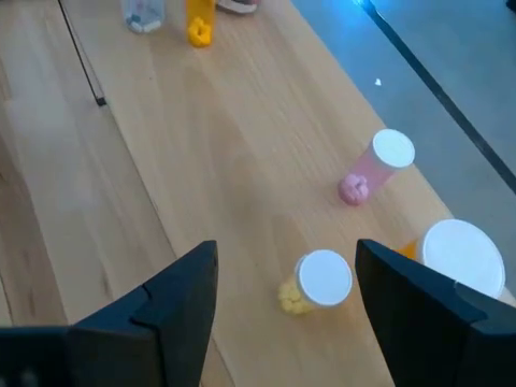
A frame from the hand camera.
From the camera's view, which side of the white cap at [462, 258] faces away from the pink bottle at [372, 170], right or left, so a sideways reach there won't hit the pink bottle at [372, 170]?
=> right
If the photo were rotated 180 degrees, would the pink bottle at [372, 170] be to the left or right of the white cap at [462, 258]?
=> right
